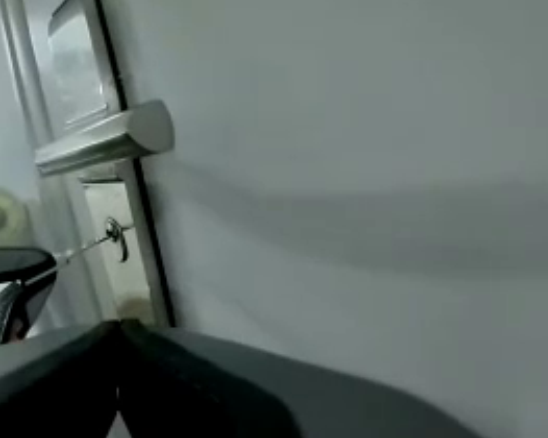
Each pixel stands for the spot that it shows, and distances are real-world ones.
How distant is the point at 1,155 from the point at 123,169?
50.0cm

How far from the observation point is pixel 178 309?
0.241 m

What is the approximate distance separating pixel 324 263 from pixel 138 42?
0.542 feet

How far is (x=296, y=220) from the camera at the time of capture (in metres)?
0.164

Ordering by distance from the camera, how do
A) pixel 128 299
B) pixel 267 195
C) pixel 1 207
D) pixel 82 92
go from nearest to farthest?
pixel 267 195 → pixel 82 92 → pixel 128 299 → pixel 1 207

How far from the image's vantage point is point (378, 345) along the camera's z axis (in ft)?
0.544

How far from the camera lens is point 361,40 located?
120mm

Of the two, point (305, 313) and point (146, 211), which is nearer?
point (305, 313)

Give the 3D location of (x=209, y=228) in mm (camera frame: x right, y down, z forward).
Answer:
(-38, 6, 194)

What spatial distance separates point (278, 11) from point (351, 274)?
122mm

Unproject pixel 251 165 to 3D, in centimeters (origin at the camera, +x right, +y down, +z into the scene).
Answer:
(-1.1, -2.7, 16.4)

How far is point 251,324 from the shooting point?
0.672 ft

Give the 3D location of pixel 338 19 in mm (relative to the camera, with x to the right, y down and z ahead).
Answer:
(31, -76, 119)

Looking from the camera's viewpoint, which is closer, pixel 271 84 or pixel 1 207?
pixel 271 84

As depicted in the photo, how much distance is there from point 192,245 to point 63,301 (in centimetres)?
43.8

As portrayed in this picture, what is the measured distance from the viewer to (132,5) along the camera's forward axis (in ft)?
0.506

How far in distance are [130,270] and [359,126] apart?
0.195 m

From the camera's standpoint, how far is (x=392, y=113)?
0.126 m

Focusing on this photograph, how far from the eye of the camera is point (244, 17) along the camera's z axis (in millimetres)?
133

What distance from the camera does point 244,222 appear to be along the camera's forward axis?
179 millimetres

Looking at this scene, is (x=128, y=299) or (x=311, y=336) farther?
(x=128, y=299)

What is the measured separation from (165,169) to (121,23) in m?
0.103

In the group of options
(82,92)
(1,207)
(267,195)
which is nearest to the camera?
(267,195)
